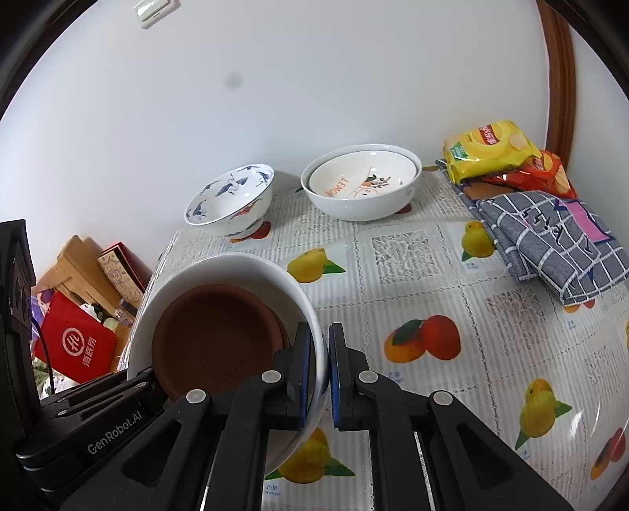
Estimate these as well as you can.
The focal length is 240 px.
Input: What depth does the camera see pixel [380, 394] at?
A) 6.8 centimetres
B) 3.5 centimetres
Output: A
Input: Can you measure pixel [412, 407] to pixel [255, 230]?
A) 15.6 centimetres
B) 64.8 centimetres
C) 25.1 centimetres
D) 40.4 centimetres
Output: D
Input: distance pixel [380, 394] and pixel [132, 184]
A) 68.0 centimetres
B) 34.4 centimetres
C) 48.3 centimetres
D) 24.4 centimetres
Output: A
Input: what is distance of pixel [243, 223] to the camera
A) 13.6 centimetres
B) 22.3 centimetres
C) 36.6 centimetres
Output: C
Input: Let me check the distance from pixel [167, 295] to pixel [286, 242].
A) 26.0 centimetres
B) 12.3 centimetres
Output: A
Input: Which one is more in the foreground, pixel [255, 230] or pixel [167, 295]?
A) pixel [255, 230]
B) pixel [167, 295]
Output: B
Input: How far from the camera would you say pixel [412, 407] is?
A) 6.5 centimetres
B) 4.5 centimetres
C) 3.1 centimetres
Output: A
